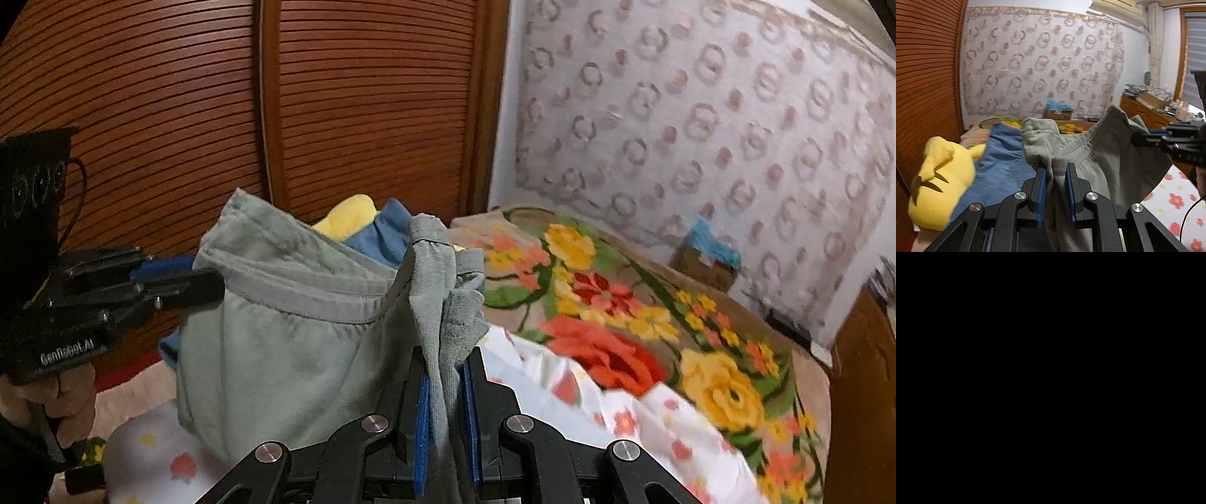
the blue denim garment at pixel (1002, 172) depth:
0.24 meters
Euclidean the grey-green pants at pixel (1108, 162)–the cluttered wooden dresser at pixel (1151, 112):
1.79 meters
range to the point at (1029, 88):
1.90 meters
the yellow plush toy at pixel (939, 186) z distance from camera:
0.33 meters
distance from camera to the point at (1145, 101):
1.67 meters
less depth (the grey-green pants at pixel (1108, 162) vs the cluttered wooden dresser at pixel (1151, 112)):
the grey-green pants
